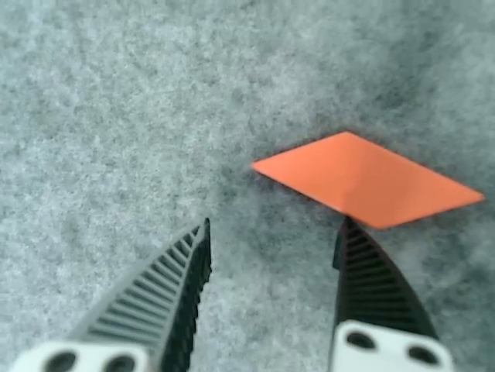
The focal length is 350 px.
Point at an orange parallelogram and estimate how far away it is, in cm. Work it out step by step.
Pixel: (365, 181)
Edge pixels: (352, 216), (383, 149)
Span in pixels = sqrt((383 - 352)^2 + (216 - 149)^2) = 74 px
True span ≈ 2.5 cm
Distance = focal length * true span / span in pixels = 350 * 2.5 / 74 = 11.8 cm
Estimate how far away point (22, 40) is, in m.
0.132
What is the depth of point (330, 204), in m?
0.120
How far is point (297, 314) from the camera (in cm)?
13.2
